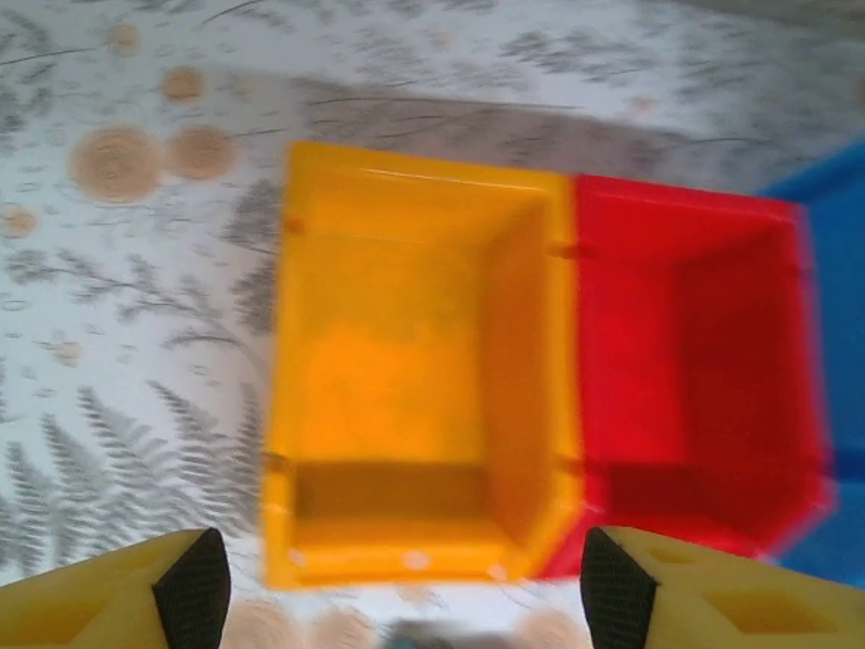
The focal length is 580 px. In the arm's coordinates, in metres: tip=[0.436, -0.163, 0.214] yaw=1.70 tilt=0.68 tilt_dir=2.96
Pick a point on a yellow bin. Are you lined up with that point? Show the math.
Yellow bin: pixel (423, 438)
Where the gripper would land if it went straight down: (306, 489)
Gap right in the image ≈ 0.059 m
Gap up in the image ≈ 0.024 m
Image right, in the arm's axes = (cos(yaw), sin(yaw)) = (cos(1.70), sin(1.70)) = (-0.129, 0.992)
Image up, in the arm's axes = (-sin(yaw), cos(yaw)) = (-0.992, -0.129)
Move = gap right × image right + gap up × image up = 0.059 × (-0.129, 0.992) + 0.024 × (-0.992, -0.129) = (-0.031, 0.055) m
Goal = tip + move = (0.436, -0.163) + (-0.031, 0.055) = (0.405, -0.108) m
Length of the move = √((-0.031)² + 0.055²) = 0.063 m
Lined up (within 0.02 m)? 0.063 ≥ 0.02, so no
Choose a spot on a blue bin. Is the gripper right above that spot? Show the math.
Blue bin: pixel (830, 186)
Where the gripper would land if it went straight down: (306, 489)
Gap right in the image ≈ 0.245 m
Gap up in the image ≈ 0.142 m
Image right, in the arm's axes = (cos(yaw), sin(yaw)) = (cos(1.70), sin(1.70)) = (-0.129, 0.992)
Image up, in the arm's axes = (-sin(yaw), cos(yaw)) = (-0.992, -0.129)
Move = gap right × image right + gap up × image up = 0.245 × (-0.129, 0.992) + 0.142 × (-0.992, -0.129) = (-0.172, 0.225) m
Goal = tip + move = (0.436, -0.163) + (-0.172, 0.225) = (0.264, 0.062) m
Length of the move = √((-0.172)² + 0.225²) = 0.283 m
Lined up (within 0.02 m)? 0.283 ≥ 0.02, so no
